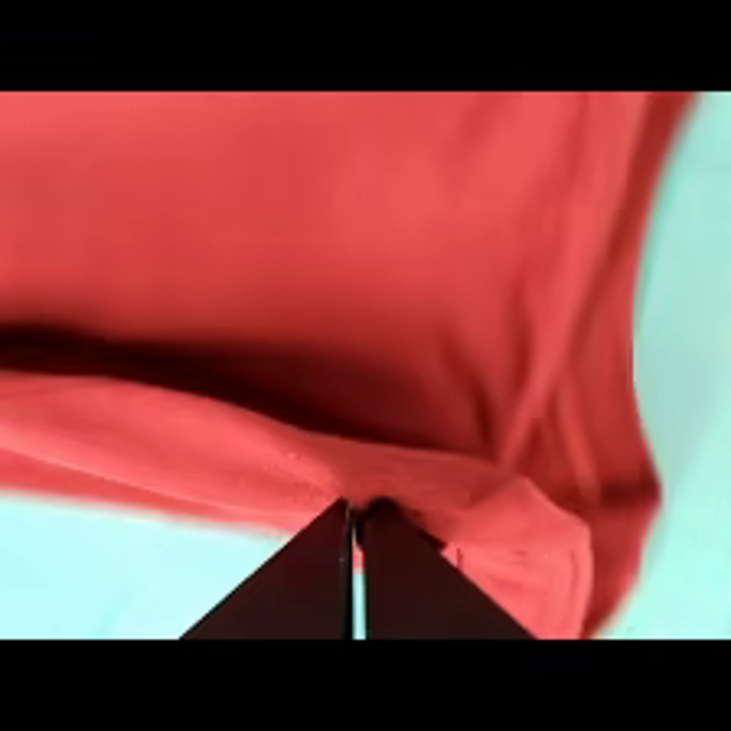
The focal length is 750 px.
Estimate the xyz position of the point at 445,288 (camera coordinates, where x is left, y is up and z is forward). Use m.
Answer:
(-0.040, 0.037, 0.236)

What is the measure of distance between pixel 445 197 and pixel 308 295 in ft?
0.170

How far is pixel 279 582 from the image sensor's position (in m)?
0.121

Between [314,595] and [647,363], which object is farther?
[647,363]

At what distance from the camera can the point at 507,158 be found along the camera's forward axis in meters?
0.226

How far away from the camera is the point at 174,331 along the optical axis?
24.0cm

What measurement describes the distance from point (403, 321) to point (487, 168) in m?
0.053

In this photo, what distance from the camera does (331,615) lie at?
12.0cm

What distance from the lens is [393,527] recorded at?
14.8 centimetres

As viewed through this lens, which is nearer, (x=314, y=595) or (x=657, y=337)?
(x=314, y=595)

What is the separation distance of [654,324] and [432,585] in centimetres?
16.5

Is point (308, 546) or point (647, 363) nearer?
point (308, 546)

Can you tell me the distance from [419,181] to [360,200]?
0.019 metres

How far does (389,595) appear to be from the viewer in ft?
0.404

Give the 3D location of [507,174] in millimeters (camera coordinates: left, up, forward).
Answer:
(-58, 70, 227)

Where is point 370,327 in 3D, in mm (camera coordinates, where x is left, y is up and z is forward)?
(-17, 25, 239)

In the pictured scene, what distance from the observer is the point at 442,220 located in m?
0.232

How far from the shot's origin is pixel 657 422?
10.08 inches

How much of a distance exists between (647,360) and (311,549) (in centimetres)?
16.4

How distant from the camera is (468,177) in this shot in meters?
0.229

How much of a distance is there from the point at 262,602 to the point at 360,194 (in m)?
0.152
